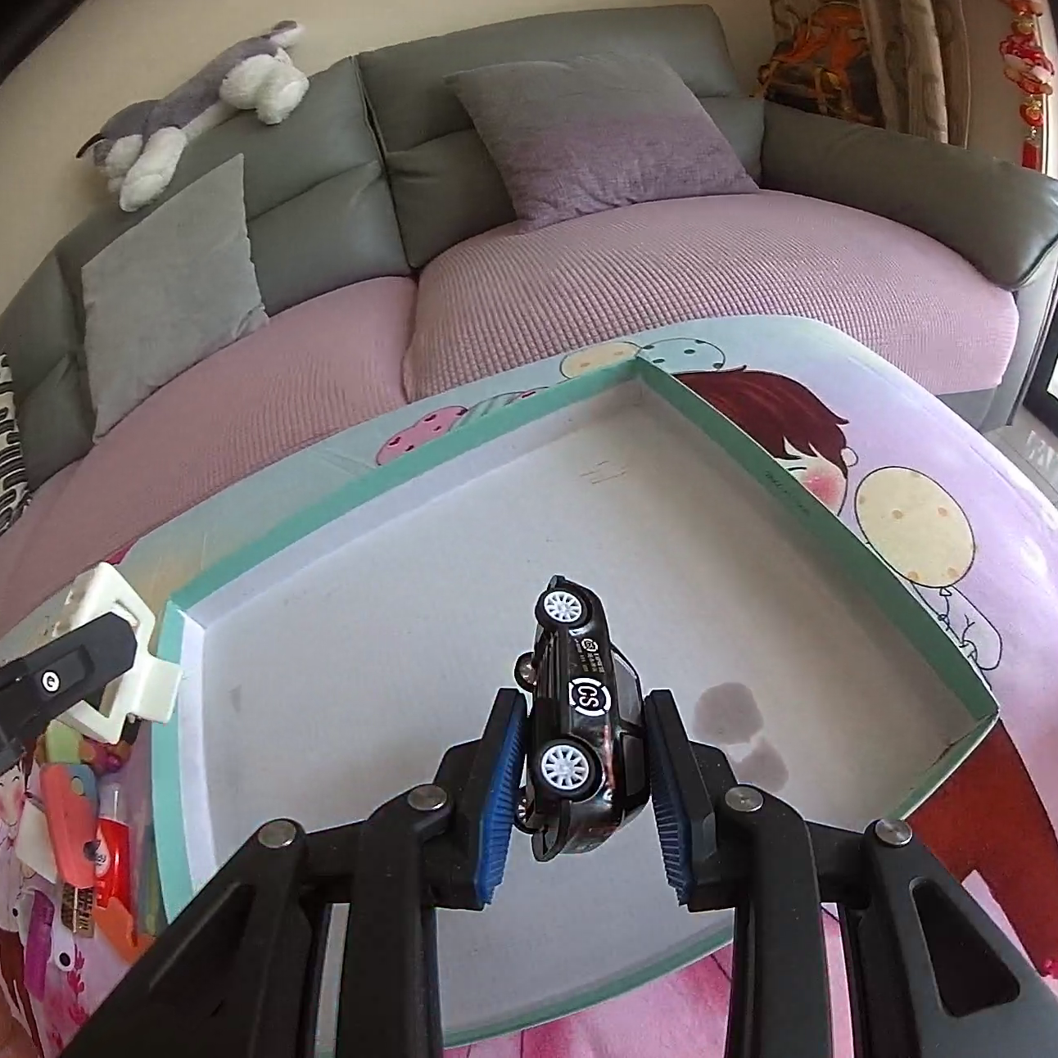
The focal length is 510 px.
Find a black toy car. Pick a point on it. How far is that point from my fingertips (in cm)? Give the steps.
Where the fingertips would meet: at (582, 711), depth ~ 12.9 cm
Black toy car: at (580, 723), depth ~ 10.3 cm
Ahead = object depth - fingertip depth = 10.3 - 12.9 = -2.6 cm
Right of the fingertips ~ -0.1 cm
Down from the fingertips ~ -0.5 cm
Straight-line distance = sqrt(ahead**2 + right**2 + down**2) = sqrt((-2.6)**2 + (-0.1)**2 + (-0.5)**2) = 2.6 cm
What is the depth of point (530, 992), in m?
0.115
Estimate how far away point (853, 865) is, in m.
0.065
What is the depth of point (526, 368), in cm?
32.8
